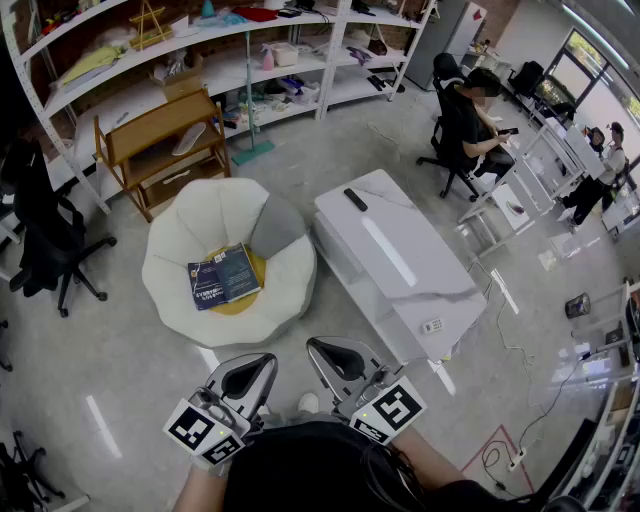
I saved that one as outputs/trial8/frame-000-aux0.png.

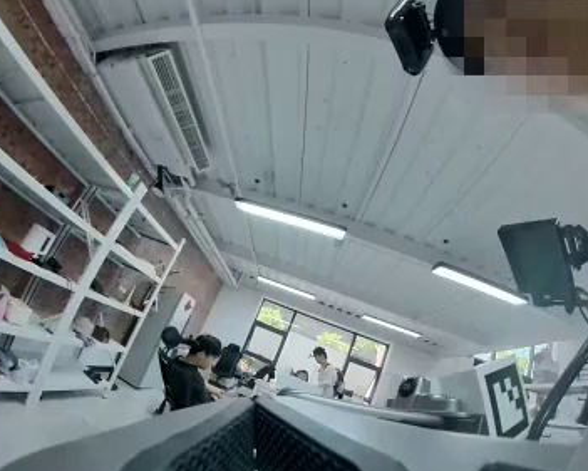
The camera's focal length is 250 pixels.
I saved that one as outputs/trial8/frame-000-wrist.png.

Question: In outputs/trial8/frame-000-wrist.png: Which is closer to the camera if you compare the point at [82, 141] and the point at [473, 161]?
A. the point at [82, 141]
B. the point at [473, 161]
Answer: A.

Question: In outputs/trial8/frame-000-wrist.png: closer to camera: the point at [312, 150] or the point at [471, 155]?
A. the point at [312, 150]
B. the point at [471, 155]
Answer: B.

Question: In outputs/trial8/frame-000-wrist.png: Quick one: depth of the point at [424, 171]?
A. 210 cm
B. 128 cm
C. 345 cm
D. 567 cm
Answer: A.

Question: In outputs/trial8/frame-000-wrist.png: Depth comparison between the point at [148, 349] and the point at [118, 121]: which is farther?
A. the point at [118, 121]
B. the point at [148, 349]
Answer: B.

